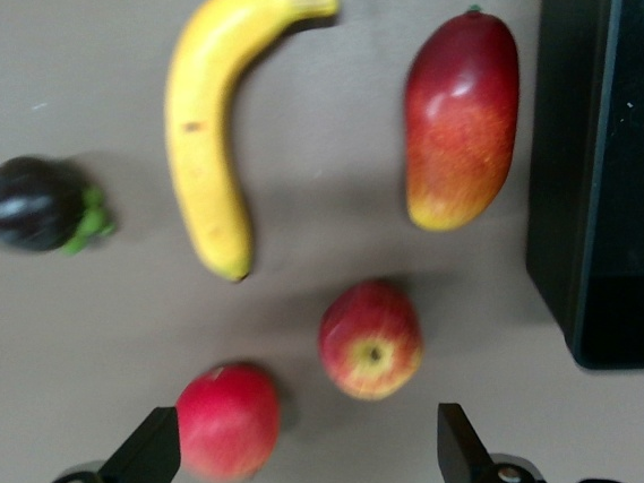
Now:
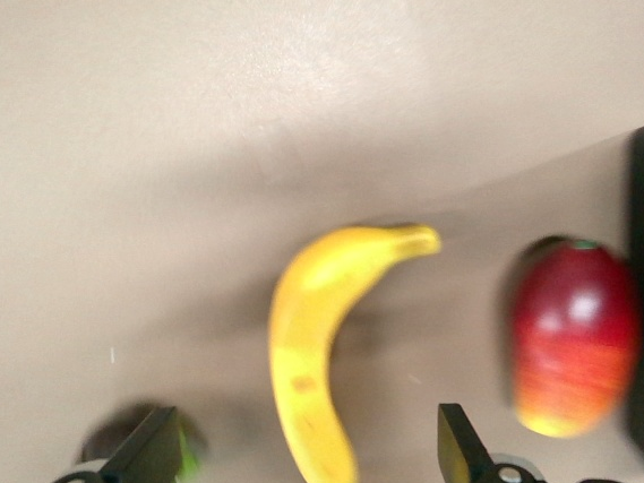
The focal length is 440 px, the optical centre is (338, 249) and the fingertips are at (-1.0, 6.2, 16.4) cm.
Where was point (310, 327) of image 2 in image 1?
[203, 68]
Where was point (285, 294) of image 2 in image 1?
[184, 40]
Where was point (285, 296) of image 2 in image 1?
[184, 42]
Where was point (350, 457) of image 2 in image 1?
[241, 222]
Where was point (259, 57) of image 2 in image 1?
out of view
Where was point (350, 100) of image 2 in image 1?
out of view
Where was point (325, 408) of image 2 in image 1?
[215, 162]
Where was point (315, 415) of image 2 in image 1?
[203, 165]
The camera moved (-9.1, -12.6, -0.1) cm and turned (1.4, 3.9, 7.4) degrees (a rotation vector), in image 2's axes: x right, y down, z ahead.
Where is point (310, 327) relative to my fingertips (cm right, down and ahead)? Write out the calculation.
Same point in image 1: (203, 68)
Lens distortion: small
Without the rotation = (203, 68) rotated by (-1.4, -3.9, -7.4) degrees = (149, 97)
Shift in y = 97 − 327 = -230 px
Pixels from centre = 97 − 249 = -152 px
Depth = (focal length × move down − pixels from centre × move ahead) / shift = (440 × (-12.6) − (-152) × (-0.1)) / (-230) = (-5544 − 15.2) / (-230) = -5559.2 / (-230) = 24.2 cm
Right of the camera = (x − centre x) × depth / focal length = (310 − 338) × 24.2 / 440 = -1.5 cm
Down from the camera = (y − centre y) × depth / focal length = (327 − 249) × 24.2 / 440 = 4.3 cm
From the fingertips = (right, down, depth) − fingertips = (-1.5, 4.3, 24.2) − (-1.0, 6.2, 16.4) = (-0.5, -1.9, 7.8) cm
Between the fingers? no
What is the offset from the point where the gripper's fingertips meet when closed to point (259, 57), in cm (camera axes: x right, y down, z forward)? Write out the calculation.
Same point in image 1: out of view, so can't triangulate
Depth by eye ≈ 22.5 cm
Right of the camera = (x − centre x) × depth / focal length = (259 − 338) × 22.5 / 440 = -4.0 cm
Down from the camera = (y − centre y) × depth / focal length = (57 − 249) × 22.5 / 440 = -9.8 cm
From the fingertips = (right, down, depth) − fingertips = (-4.0, -9.8, 22.5) − (-1.0, 6.2, 16.4) = (-3.0, -16.0, 6.1) cm
Between the fingers? no
